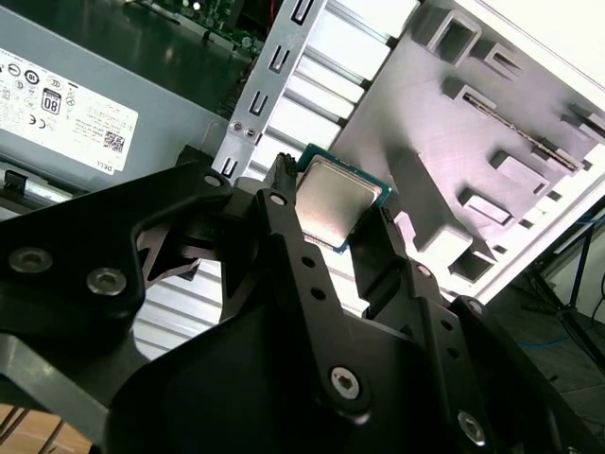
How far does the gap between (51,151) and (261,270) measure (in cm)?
17.5

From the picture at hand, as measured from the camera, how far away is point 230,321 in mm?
76

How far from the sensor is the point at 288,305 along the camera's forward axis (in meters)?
0.08

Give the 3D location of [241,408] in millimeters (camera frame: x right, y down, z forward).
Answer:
(-10, 29, 60)

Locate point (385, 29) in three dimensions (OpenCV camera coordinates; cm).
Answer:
(7.0, -16.2, 30.8)

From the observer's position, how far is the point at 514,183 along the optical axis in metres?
0.38

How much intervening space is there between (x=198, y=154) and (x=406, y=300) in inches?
5.38

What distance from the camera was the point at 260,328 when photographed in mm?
76

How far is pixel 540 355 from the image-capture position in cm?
178.9

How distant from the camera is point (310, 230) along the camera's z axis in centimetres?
15.4

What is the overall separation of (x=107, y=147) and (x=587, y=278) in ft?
5.36

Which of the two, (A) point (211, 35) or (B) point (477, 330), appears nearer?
(B) point (477, 330)

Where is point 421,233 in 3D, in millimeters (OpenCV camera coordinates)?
(84, 5, 262)

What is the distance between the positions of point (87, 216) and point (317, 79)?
0.29 m

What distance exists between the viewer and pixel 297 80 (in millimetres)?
333

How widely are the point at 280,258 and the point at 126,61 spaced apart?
11.19 inches

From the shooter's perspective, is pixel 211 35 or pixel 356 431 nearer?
pixel 356 431

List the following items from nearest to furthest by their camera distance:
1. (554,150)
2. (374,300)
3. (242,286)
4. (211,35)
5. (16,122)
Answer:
(242,286) → (374,300) → (16,122) → (211,35) → (554,150)

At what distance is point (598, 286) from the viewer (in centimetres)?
136.8

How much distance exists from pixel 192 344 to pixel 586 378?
8.129ft

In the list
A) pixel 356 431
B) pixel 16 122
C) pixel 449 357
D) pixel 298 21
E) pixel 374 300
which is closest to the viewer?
pixel 356 431

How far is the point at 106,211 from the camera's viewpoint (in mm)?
82

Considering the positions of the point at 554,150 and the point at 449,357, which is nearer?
the point at 449,357
